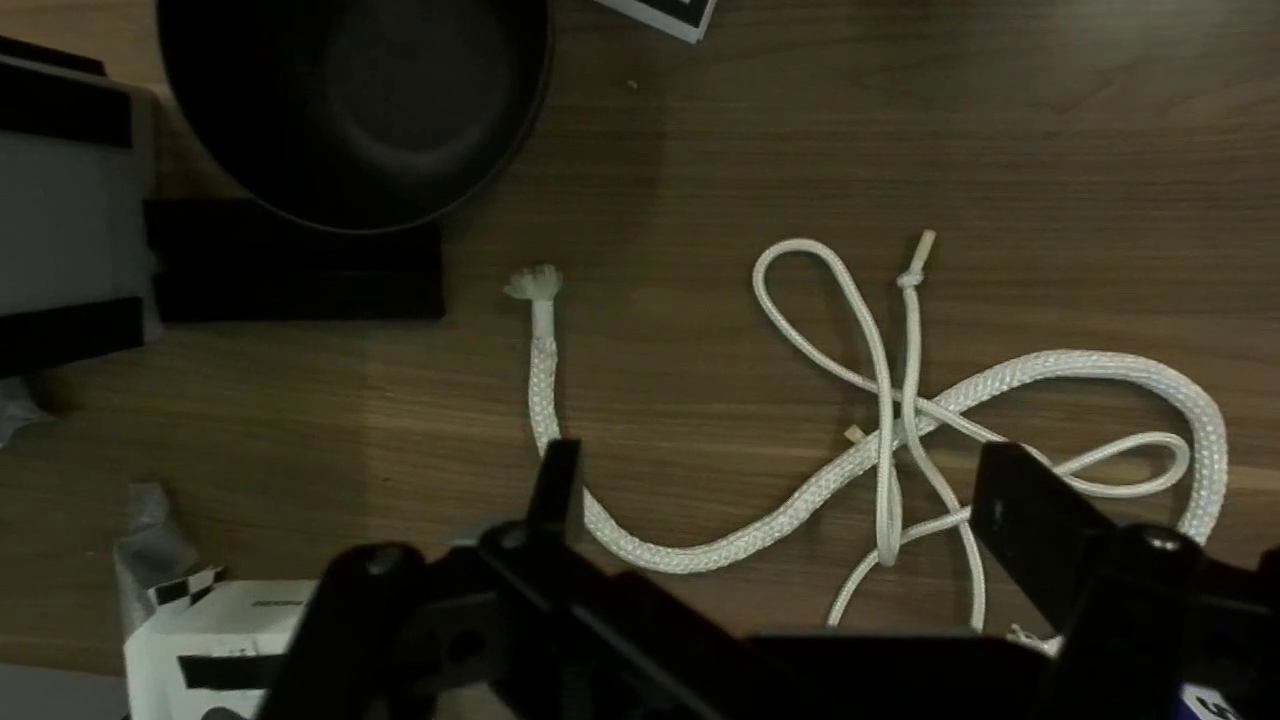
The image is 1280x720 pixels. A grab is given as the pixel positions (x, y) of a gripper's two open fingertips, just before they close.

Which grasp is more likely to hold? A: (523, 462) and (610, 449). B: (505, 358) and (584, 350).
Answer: B

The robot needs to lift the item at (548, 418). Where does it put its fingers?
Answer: [[512, 355], [576, 347]]

